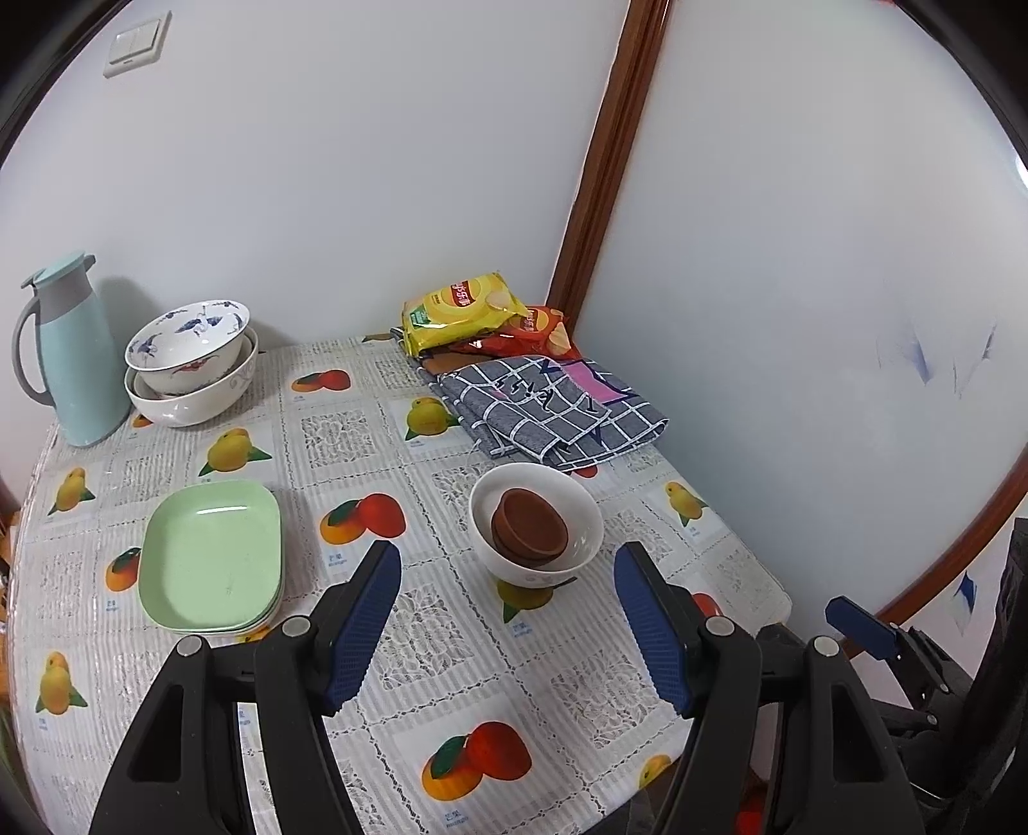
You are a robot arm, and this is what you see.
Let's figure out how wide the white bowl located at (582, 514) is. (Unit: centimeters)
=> roughly 11.5 cm
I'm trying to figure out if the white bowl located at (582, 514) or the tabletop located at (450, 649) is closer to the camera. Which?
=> That would be the tabletop.
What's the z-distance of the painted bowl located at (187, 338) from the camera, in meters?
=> Close to 0.400 m.
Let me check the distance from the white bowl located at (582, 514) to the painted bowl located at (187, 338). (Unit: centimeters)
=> I get 56.0 cm.
